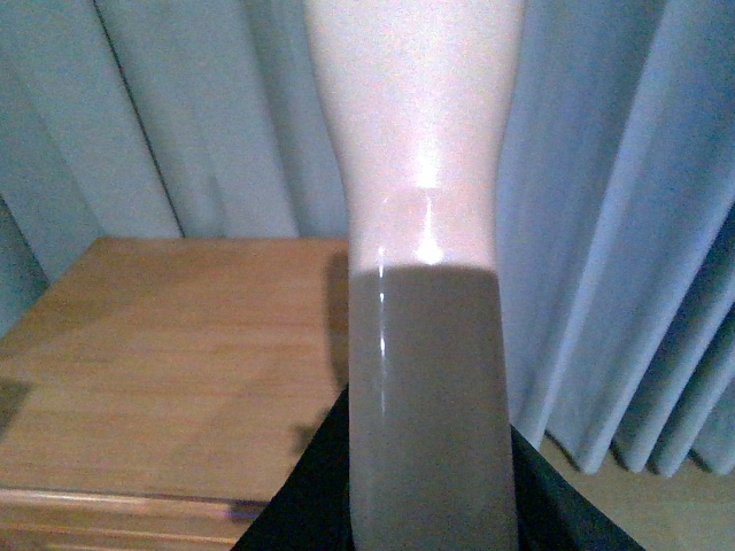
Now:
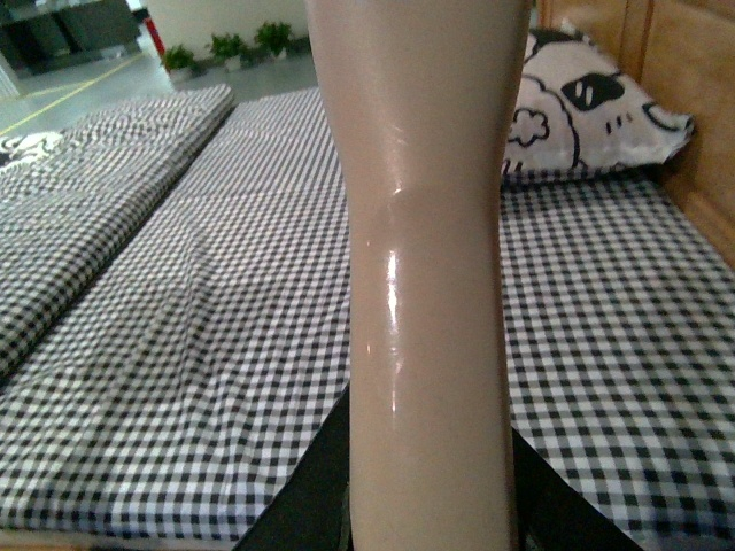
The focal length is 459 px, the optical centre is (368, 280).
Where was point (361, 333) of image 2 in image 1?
moved
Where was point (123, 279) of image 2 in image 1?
out of view
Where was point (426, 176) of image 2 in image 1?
moved
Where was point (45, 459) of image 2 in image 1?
out of view
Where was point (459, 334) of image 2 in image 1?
moved
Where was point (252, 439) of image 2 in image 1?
out of view
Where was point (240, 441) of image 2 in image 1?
out of view
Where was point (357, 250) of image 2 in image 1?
moved
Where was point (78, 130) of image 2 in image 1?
out of view
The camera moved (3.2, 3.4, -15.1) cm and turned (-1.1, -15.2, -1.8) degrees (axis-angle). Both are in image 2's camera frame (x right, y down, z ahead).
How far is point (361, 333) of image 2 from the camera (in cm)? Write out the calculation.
Match in image 1: it moved, so can't triangulate
Depth by eye ≈ 7.1 cm
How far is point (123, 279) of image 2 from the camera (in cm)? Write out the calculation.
Match in image 1: out of view, so can't triangulate
Depth by eye ≈ 85.5 cm
